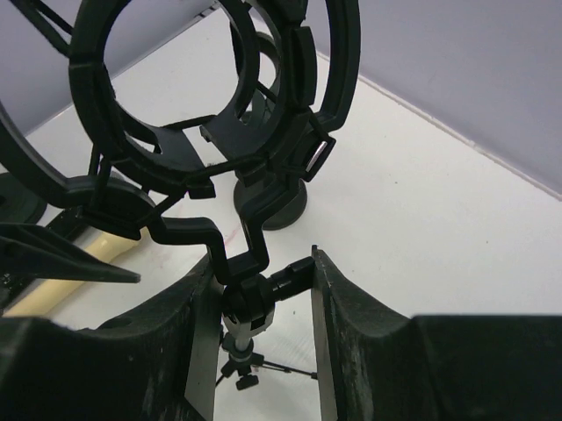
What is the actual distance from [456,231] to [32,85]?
73.1cm

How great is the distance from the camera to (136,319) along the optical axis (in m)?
0.08

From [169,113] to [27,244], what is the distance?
1.461ft

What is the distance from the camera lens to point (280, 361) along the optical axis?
42.5 cm

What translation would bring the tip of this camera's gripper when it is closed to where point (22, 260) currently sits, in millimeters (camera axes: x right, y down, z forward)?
(-135, 7, 35)

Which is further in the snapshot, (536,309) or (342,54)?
(536,309)

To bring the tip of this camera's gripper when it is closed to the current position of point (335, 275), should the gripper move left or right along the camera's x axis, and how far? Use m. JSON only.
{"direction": "right", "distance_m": 0.023}

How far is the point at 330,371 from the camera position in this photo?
0.267 feet

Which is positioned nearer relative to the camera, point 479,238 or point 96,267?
point 96,267

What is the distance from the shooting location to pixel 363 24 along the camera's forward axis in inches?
22.20

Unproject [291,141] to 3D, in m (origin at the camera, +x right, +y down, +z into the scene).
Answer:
(0.002, -0.020, 0.095)

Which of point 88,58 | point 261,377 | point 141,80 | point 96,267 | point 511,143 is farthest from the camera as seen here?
point 141,80

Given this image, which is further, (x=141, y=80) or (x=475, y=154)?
(x=141, y=80)

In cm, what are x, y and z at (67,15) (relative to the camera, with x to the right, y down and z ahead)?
(-35.9, -32.8, 56.6)

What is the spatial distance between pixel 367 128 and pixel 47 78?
56.3 cm

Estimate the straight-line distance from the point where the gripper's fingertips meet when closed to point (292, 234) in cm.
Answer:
35.0

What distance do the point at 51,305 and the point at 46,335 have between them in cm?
49.7

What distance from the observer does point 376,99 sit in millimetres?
608

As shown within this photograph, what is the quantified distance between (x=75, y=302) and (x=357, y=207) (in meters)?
0.41

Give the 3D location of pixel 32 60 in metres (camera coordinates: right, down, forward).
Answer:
(-0.417, -0.251, 0.565)

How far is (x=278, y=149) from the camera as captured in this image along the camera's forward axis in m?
0.10

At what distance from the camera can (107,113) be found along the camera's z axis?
88 millimetres

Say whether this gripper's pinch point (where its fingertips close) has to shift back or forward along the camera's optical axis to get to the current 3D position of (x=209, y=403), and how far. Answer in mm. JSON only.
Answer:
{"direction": "back", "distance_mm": 46}

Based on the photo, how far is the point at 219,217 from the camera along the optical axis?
0.51 meters

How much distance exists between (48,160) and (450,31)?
0.65m

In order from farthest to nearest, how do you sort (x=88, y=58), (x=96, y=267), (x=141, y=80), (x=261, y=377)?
(x=141, y=80)
(x=261, y=377)
(x=96, y=267)
(x=88, y=58)

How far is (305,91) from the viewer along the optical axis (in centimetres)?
8.6
